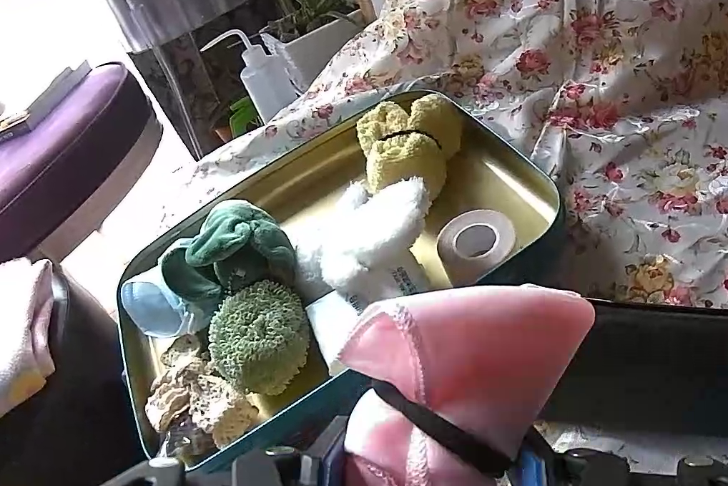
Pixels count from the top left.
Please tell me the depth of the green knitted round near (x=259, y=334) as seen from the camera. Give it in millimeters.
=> 290 millimeters or so.
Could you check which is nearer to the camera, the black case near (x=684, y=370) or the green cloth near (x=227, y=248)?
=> The black case is nearer.
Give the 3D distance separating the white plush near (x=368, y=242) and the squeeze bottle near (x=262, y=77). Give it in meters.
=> Close to 0.502 meters.
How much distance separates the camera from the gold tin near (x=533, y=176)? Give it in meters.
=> The depth is 0.331 meters.
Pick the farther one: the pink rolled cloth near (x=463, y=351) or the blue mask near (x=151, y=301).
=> That would be the blue mask.
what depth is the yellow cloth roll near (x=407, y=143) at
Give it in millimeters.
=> I'd say 345 millimeters.
